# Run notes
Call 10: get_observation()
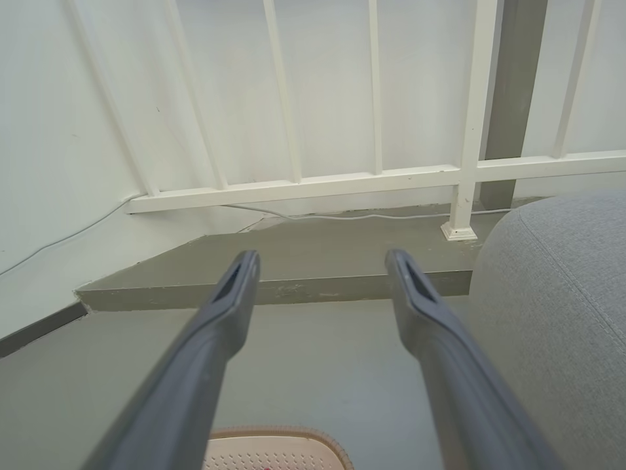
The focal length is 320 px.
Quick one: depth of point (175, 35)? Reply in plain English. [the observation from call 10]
632 mm, roughly.
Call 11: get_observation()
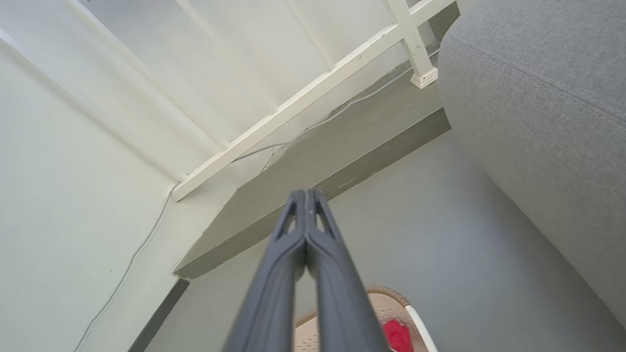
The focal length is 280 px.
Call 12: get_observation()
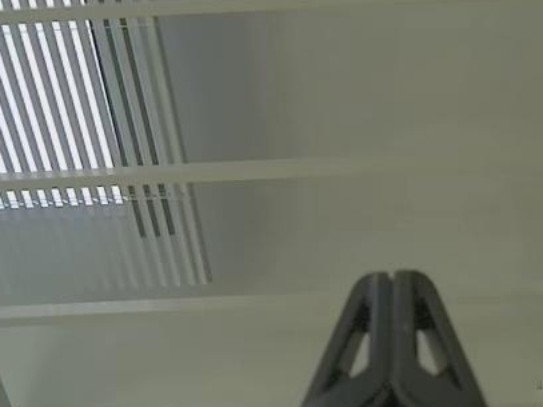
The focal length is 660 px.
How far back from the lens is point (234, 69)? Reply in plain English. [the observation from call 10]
Approximately 865 mm.
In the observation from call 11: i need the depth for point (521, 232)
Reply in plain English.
It's 466 mm away.
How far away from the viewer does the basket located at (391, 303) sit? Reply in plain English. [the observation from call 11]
Depth: 403 mm.
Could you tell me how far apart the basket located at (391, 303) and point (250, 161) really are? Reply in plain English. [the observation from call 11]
Around 776 mm, point to point.
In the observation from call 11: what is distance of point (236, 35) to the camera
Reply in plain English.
Maybe 849 mm.
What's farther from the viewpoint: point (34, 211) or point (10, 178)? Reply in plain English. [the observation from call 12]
Point (34, 211) is further away.
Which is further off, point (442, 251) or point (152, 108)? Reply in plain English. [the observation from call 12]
It would be point (442, 251).
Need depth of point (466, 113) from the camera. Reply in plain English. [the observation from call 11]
The camera is 381 mm from point (466, 113).
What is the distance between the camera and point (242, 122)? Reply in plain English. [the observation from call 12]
Close to 1027 mm.
